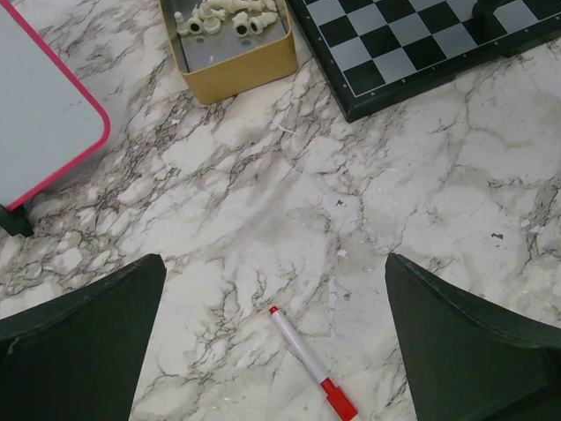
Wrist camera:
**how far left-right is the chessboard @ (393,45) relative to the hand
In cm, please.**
11.0 to the right

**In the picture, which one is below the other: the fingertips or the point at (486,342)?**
the point at (486,342)

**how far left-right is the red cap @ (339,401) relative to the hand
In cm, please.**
4.3 to the right

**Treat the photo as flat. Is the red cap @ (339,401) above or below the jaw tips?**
below

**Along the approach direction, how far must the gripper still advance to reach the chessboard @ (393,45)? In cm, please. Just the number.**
28.5

